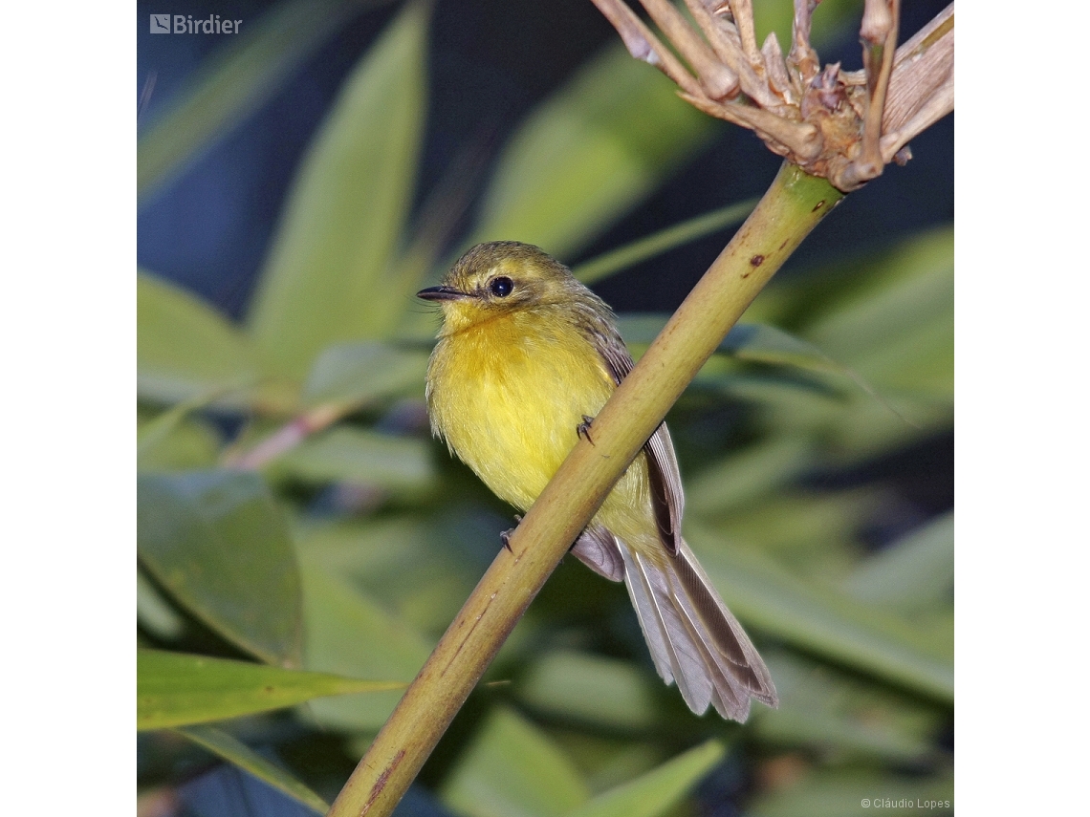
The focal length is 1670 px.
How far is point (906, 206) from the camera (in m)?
0.356
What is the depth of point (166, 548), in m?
0.301
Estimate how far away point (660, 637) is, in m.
0.321
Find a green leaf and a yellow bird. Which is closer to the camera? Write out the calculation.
Green leaf: pixel (226, 689), depth ≈ 25.9 cm
Yellow bird: pixel (541, 414), depth ≈ 31.0 cm
Depths: 25.9 < 31.0
Closer to the camera: green leaf
